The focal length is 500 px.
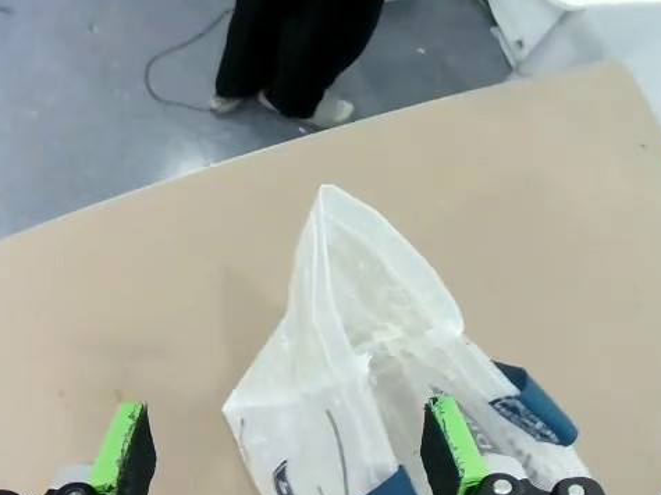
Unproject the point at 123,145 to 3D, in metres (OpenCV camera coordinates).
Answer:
(-0.614, -0.311, 1.400)

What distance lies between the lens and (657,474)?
52.4cm

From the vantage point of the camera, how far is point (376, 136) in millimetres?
552

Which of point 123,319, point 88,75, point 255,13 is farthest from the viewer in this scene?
point 88,75

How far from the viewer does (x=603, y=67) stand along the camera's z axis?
67.6 cm

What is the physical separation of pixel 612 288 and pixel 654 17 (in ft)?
3.398

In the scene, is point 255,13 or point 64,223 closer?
point 64,223

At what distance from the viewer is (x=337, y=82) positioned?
155.1cm

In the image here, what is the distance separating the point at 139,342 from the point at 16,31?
1636 millimetres

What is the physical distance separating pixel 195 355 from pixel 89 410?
116 millimetres

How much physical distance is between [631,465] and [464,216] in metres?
0.386

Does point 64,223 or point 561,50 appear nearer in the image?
point 64,223

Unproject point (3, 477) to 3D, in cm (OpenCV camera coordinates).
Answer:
(-31.0, 22.1, 37.6)

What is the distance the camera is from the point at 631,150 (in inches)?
25.35

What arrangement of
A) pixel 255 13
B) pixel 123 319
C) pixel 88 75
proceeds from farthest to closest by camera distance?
1. pixel 88 75
2. pixel 255 13
3. pixel 123 319

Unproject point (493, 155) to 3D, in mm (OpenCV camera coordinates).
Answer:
(198, -112, 585)

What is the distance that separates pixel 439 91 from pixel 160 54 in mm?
934

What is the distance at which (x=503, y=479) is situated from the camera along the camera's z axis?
9.9cm

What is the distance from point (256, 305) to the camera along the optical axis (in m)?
0.479

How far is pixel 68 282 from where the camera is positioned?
1.451 ft

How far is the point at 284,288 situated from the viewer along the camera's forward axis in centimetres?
48.8

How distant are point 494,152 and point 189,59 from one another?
125.7cm

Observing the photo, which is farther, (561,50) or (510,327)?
(561,50)
